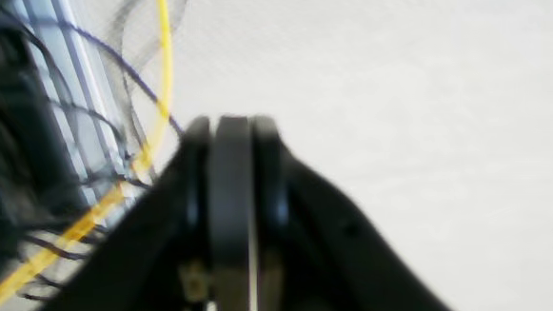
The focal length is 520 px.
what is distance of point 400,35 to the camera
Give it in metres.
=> 0.627 m
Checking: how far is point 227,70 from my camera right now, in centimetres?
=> 62.0 cm
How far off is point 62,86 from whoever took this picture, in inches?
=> 22.9 in
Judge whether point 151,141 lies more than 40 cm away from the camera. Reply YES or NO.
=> YES
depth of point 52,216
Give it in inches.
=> 25.2 in
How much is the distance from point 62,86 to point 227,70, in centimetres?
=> 18.8 cm
